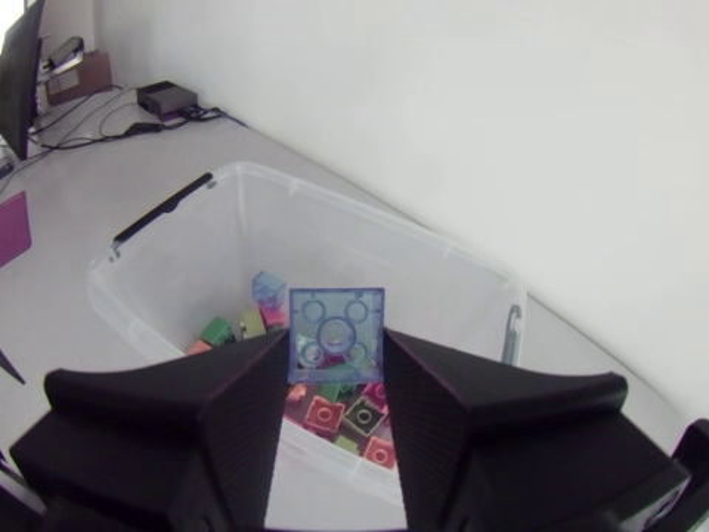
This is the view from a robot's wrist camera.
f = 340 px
[request] I'd like the distance from the camera to the translucent blue brick @ (334, 331). Roughly is fine.
[reply] approx. 4 inches
[request] what depth is pixel (346, 254) at
Roughly is fine.
[reply] approx. 12 inches
[request] Work out how far pixel (198, 21) is from the camera's viewpoint. Roughly is fine.
[reply] approx. 27 inches
[request] Please tell me the depth of pixel (557, 36) as seen from the camera. Roughly is fine.
[reply] approx. 11 inches
[request] How far away does pixel (442, 200) sit from the point where this was shot? Roughly is fine.
[reply] approx. 21 inches
[request] Please report the distance between the lens and pixel (350, 147). Roughly is fine.
[reply] approx. 24 inches
[request] Camera distance of pixel (554, 370)? Roughly is fine.
[reply] approx. 16 inches
[request] Could you estimate how far pixel (380, 25) is from the camera? Roughly is fine.
[reply] approx. 17 inches
